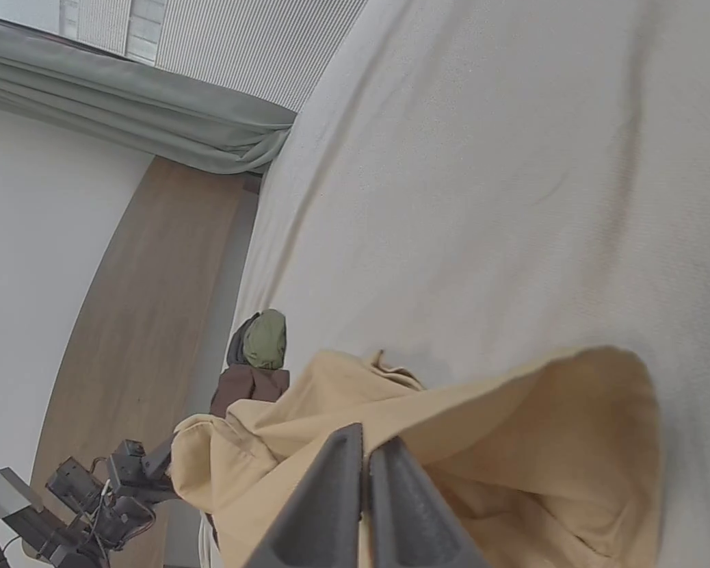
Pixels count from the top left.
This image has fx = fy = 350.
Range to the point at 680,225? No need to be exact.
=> 11cm
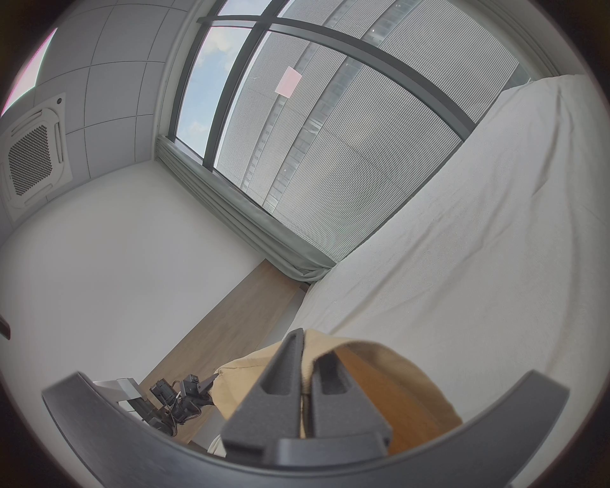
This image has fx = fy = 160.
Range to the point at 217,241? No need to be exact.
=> 135cm
